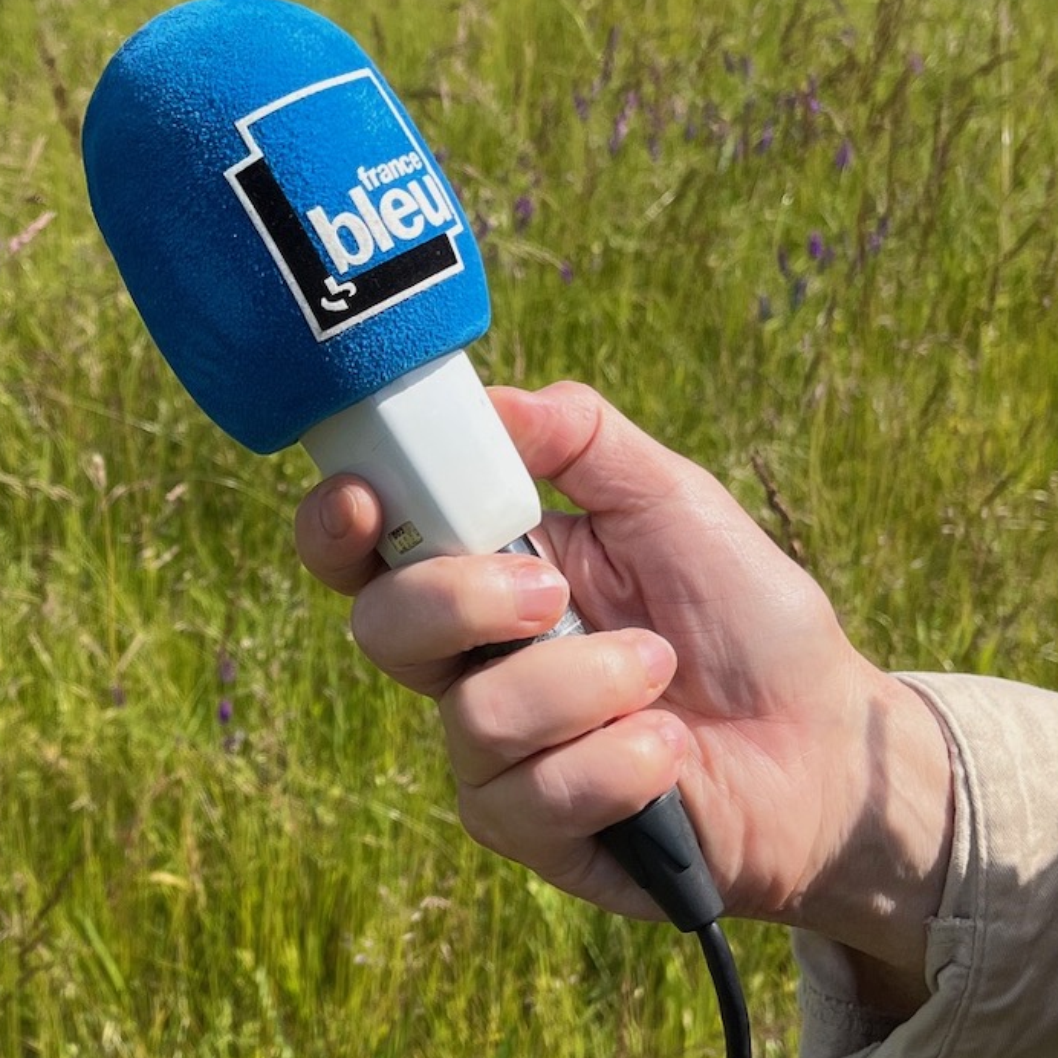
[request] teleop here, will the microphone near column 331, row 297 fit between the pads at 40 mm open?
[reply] Nope.
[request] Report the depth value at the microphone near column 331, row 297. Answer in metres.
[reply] That's 0.433 m.
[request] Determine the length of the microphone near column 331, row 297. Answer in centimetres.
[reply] Approximately 23.5 cm.
